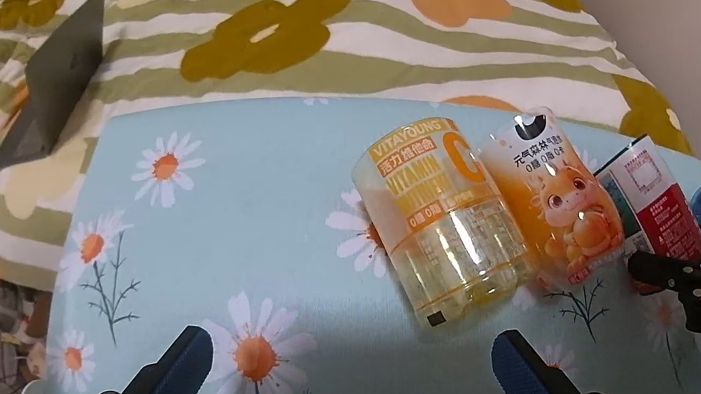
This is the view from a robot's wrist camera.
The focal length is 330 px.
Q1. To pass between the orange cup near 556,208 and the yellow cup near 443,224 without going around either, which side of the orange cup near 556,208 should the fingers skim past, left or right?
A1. left

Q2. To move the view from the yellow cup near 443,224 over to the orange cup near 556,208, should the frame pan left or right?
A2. right

